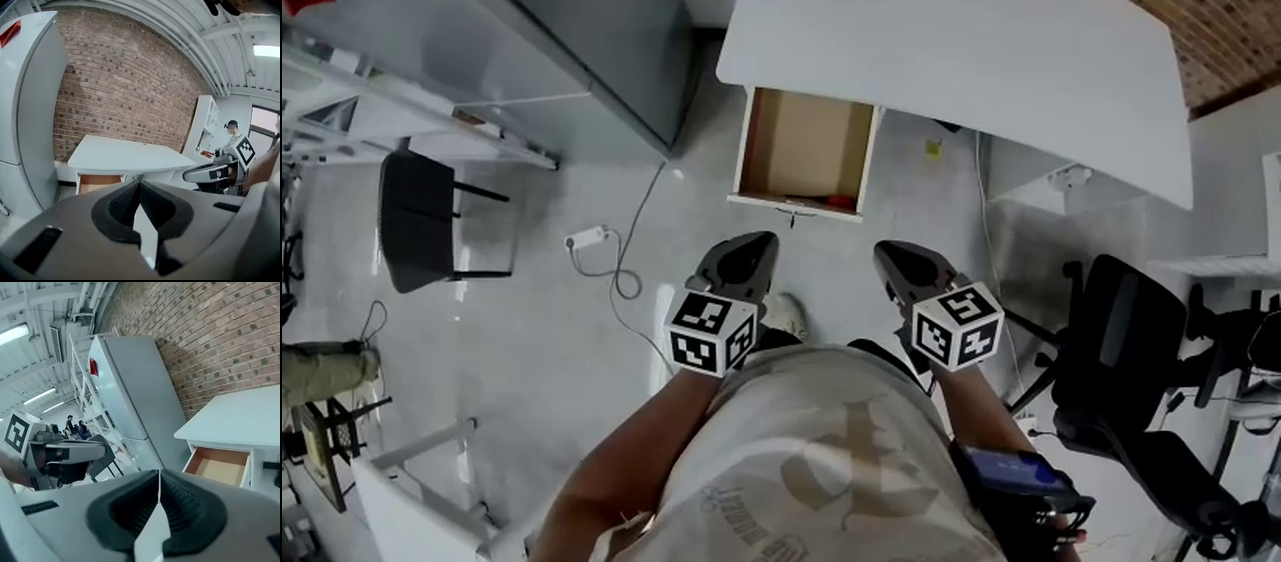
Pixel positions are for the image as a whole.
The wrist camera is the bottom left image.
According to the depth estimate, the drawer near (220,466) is 50.3 cm from the camera.
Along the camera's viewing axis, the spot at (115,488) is 7.0 cm out.
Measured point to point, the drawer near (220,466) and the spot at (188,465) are 18.4 cm apart.
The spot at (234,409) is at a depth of 48.0 cm.
